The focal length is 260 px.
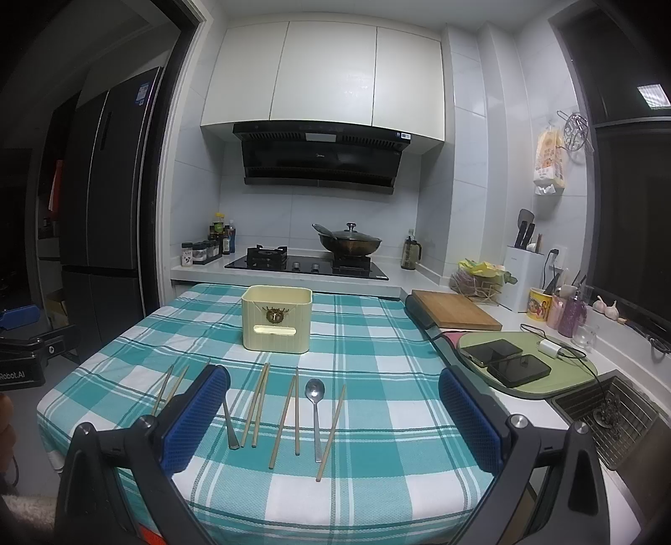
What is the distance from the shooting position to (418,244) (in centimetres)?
142.0

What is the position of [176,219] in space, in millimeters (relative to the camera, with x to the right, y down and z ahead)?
(-723, -328, 1014)

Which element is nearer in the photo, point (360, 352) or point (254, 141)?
point (360, 352)

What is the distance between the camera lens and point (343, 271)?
1.23 meters

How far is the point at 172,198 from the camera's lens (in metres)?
0.95

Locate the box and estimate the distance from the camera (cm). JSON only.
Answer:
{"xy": [277, 317], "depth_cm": 56.0}

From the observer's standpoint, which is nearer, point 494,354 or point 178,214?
point 494,354

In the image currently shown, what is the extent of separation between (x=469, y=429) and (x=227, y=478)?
1.031 ft

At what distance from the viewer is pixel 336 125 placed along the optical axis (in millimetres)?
1059

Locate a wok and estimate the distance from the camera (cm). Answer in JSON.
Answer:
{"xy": [348, 245], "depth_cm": 119.5}

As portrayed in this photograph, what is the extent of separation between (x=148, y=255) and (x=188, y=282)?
23.2 centimetres

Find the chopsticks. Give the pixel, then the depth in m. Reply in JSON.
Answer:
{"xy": [283, 416], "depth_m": 0.386}

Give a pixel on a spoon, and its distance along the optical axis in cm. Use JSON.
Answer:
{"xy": [315, 408], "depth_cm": 41.4}

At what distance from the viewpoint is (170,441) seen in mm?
61

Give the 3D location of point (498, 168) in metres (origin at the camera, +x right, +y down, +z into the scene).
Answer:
(0.771, -0.562, 0.911)

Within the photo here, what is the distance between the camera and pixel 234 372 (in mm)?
489

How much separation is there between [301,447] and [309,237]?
137.3cm

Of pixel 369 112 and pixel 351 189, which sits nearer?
pixel 369 112

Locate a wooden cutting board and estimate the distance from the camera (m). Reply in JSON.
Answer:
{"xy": [455, 315], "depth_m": 0.697}

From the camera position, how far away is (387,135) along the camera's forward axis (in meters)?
1.07

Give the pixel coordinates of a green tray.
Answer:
(568, 372)

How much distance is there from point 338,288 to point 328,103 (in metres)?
0.90

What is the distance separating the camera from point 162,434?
6.0 cm
